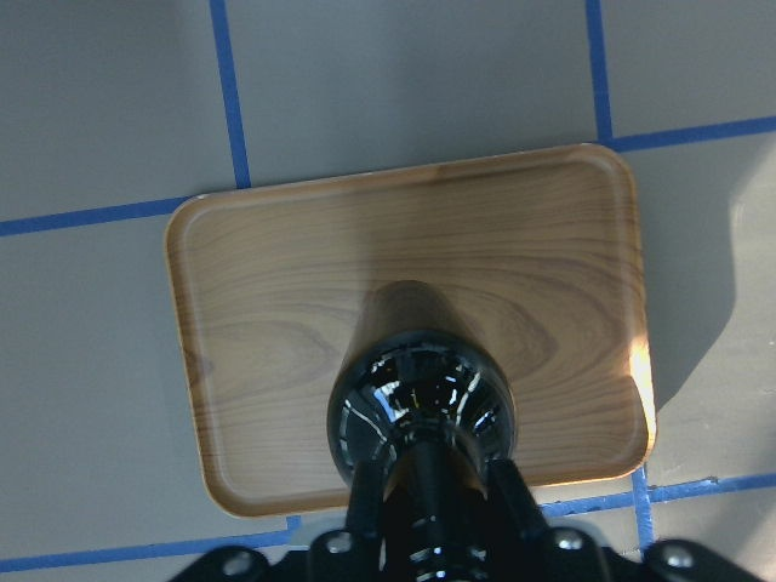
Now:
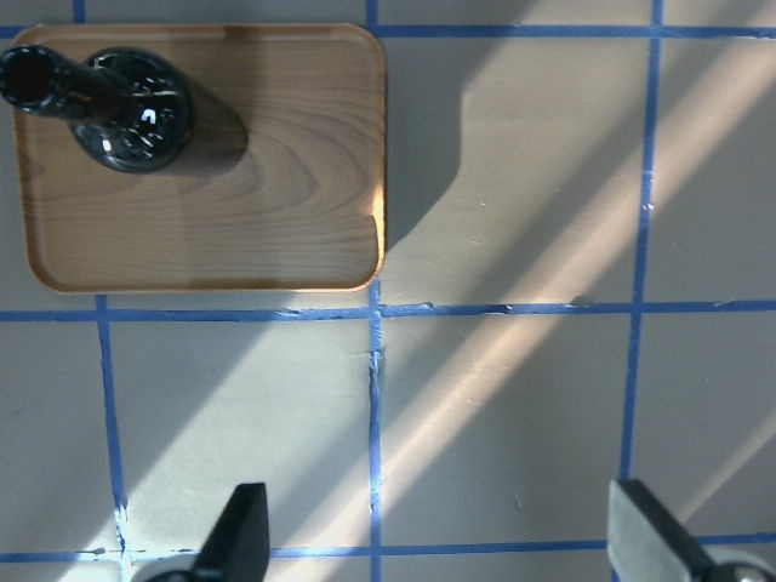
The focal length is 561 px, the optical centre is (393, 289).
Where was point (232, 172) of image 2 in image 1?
hidden
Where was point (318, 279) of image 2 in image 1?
[569, 465]
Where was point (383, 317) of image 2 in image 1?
[654, 501]
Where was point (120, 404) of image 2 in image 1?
out of view
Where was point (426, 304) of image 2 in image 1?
[708, 480]
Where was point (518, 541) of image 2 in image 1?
out of view
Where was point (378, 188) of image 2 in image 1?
[638, 341]
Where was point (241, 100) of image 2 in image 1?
[451, 252]
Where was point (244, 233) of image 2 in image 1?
hidden
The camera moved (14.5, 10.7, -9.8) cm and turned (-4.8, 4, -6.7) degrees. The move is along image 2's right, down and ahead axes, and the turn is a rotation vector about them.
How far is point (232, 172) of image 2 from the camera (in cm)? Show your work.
In image 1: hidden, so can't triangulate
Estimated depth ≈ 48.0 cm
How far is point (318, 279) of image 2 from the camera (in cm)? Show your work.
In image 1: (569, 465)
Lens distortion: small
With the camera's turn undone = (569, 465) rotated by (4.8, -4, 6.7) degrees = (505, 428)
Shift in x = 505 − 318 = 187 px
Pixels from centre = 505 − 393 = 112 px
Depth = (focal length × move right − pixels from centre × move ahead) ÷ shift = (561 × 14.5 − 112 × (-9.8)) ÷ 187 = (8134.5 − (-1097.6)) ÷ 187 = 9232.1 ÷ 187 = 49.4 cm
